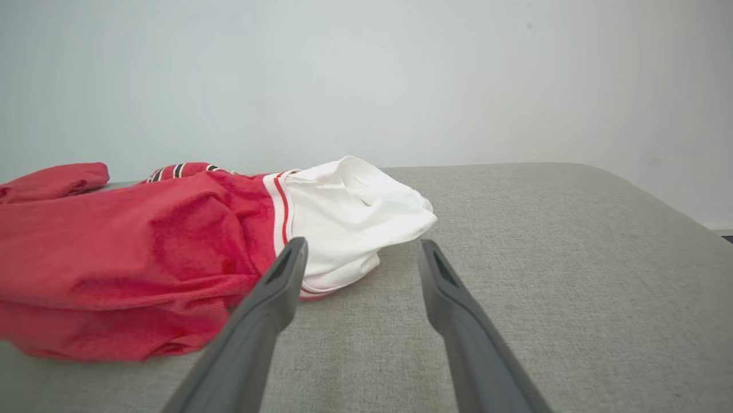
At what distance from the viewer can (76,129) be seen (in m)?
0.626

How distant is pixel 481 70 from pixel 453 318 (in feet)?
1.860

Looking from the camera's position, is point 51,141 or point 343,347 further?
point 51,141

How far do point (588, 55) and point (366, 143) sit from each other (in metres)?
0.445

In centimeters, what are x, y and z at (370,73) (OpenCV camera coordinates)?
(1.3, -25.3, 53.7)

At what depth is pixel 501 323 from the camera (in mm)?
184

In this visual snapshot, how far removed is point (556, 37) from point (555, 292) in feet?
1.667

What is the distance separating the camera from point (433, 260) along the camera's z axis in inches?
3.69

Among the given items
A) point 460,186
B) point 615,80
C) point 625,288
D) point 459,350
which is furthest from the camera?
point 615,80

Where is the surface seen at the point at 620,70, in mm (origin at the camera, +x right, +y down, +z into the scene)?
(488, -256, 510)

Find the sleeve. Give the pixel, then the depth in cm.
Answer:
(349, 218), 19.8 cm

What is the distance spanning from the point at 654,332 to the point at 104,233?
34.6 centimetres

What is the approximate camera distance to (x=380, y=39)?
19.96 inches

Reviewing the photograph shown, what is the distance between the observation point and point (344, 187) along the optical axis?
0.207m

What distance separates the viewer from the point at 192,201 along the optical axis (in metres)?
0.177

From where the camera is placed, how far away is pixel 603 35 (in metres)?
0.481

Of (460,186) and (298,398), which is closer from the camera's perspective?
(298,398)

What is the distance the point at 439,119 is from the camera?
572mm
